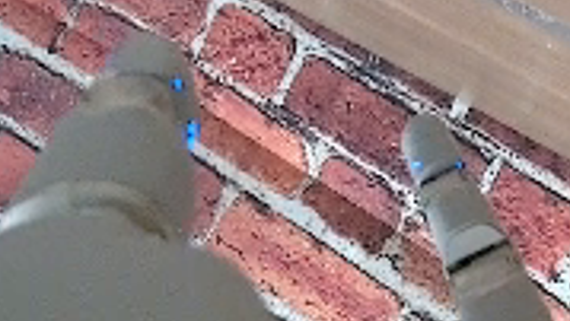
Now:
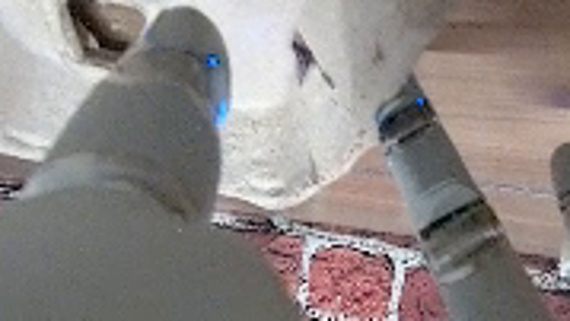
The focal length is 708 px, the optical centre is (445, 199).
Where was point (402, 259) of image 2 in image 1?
[305, 45]
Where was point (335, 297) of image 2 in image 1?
[230, 56]
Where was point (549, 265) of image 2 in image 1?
[438, 97]
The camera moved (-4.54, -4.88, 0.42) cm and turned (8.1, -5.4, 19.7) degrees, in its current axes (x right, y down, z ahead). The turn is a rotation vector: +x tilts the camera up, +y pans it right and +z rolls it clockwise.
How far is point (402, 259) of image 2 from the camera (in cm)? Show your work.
In image 1: (305, 45)
Lens distortion: small, but non-square pixels can throw off triangulation
Estimated depth ≈ 64.4 cm
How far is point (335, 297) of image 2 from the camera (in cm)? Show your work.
In image 1: (230, 56)
Lens distortion: small, but non-square pixels can throw off triangulation
Estimated depth ≈ 66.1 cm
